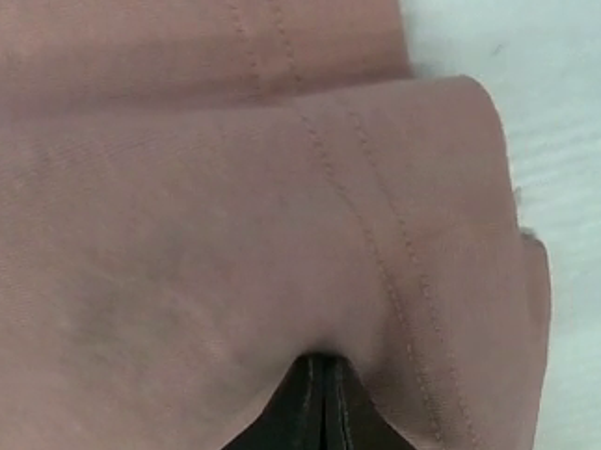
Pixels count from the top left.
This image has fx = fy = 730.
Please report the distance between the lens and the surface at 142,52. 12.9 cm
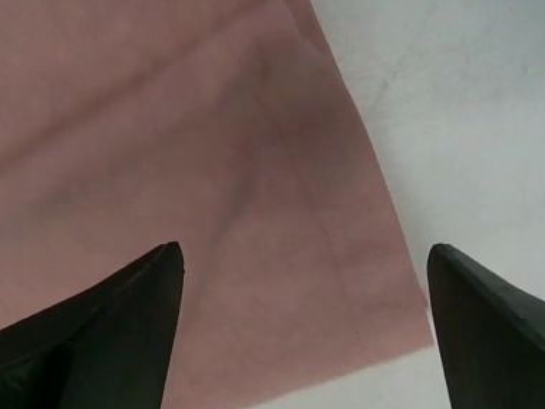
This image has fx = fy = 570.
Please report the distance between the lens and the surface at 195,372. 22.0 cm
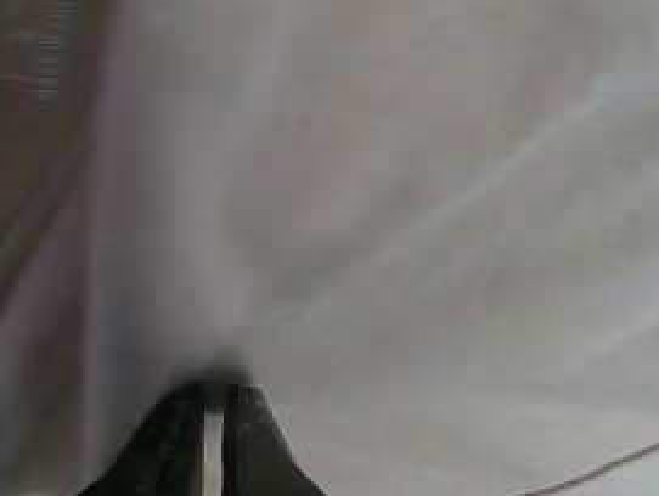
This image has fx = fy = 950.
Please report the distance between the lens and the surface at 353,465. 17.3 cm
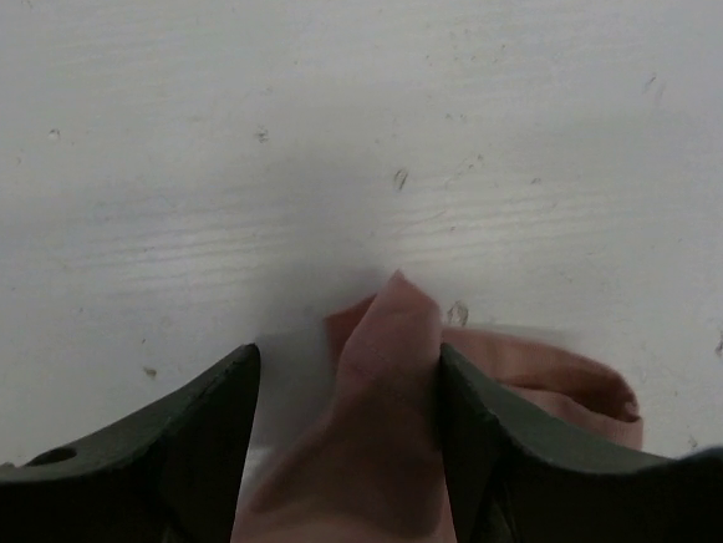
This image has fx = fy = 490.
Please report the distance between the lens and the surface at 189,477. 9.1 cm
